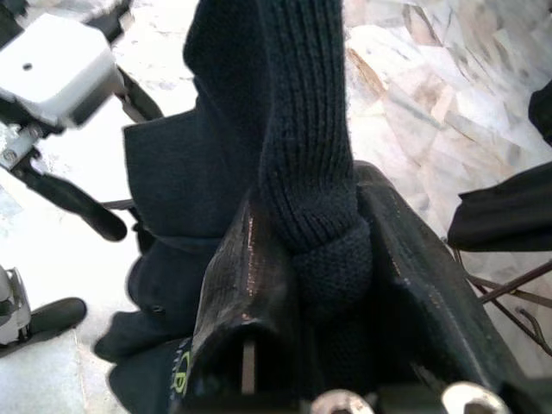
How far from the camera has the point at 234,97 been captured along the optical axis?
0.282ft

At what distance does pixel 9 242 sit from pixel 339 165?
3.082 feet

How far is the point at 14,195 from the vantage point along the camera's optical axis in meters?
0.81

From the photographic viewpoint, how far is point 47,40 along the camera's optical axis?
155 mm

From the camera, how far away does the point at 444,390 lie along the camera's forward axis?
6.5 centimetres

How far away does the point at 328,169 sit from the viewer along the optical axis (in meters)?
0.06

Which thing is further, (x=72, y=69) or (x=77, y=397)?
(x=77, y=397)

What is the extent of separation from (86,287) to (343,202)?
0.87 meters

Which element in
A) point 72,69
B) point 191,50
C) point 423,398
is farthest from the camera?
point 72,69

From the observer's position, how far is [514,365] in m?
0.07

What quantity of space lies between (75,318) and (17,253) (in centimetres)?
19.9

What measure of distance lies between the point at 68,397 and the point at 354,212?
2.863 ft

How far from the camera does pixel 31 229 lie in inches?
31.39

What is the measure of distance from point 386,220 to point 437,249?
1.1cm

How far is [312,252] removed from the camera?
61mm

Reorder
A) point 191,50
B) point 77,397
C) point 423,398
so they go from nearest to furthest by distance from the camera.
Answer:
point 423,398 → point 191,50 → point 77,397

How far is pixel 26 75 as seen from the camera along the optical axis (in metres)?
0.15

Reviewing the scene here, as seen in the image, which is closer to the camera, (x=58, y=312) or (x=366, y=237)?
(x=366, y=237)

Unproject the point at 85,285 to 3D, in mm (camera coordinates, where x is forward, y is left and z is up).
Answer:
(792, 434, -188)

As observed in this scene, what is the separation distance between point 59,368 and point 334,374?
857 mm

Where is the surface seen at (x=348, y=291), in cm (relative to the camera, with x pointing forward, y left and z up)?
(6.2, -1.3, -1.6)

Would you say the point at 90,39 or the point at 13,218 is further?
the point at 13,218

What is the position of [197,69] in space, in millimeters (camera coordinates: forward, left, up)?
(86, 19, 33)
